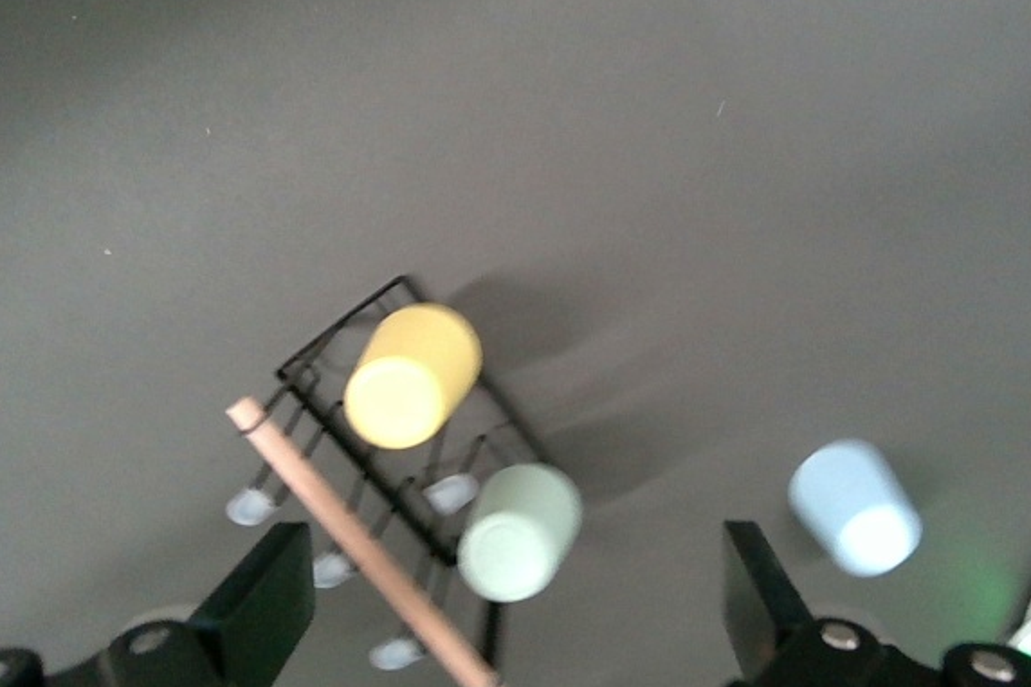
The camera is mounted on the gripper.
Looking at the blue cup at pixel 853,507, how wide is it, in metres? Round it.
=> 0.08 m
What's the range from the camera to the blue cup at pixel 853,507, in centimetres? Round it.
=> 51 cm
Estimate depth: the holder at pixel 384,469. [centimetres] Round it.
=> 58 cm
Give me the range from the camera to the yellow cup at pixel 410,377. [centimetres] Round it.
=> 40 cm
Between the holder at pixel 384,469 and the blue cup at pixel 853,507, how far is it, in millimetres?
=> 370 mm
